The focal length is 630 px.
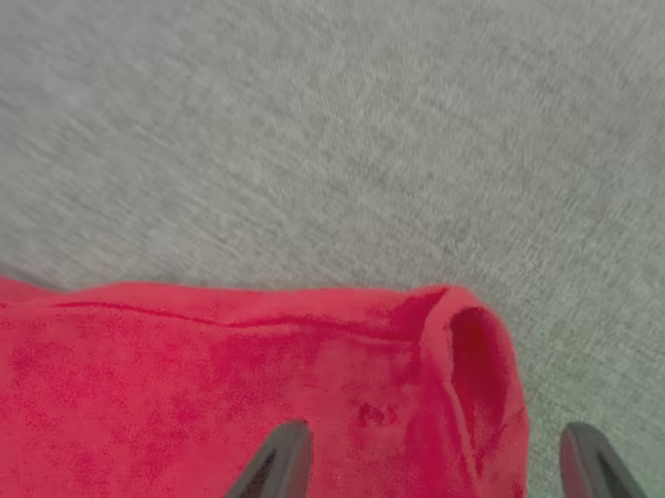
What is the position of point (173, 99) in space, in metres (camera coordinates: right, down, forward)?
(-0.040, -0.037, 0.181)

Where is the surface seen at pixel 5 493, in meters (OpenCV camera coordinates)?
(-0.069, 0.052, 0.136)

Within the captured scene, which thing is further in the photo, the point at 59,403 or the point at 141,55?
the point at 141,55

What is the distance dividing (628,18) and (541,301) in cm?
8.9

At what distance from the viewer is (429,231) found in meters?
0.157

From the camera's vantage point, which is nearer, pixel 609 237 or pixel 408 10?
pixel 609 237

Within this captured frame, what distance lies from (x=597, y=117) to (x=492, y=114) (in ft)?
0.090

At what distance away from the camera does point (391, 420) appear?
5.26 inches

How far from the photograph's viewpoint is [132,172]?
172mm

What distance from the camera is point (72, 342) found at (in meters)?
0.149

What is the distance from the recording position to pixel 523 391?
13.8 cm

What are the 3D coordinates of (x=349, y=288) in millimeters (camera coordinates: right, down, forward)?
(4, 9, 149)

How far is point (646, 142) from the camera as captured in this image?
0.162m

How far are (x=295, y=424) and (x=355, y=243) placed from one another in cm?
6.2

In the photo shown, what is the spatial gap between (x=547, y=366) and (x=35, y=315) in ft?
0.385

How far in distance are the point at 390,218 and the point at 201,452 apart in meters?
0.071

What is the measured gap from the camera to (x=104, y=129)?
7.04 inches

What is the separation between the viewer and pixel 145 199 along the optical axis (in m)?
0.169

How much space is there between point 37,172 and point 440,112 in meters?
0.102

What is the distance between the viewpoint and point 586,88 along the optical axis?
171mm
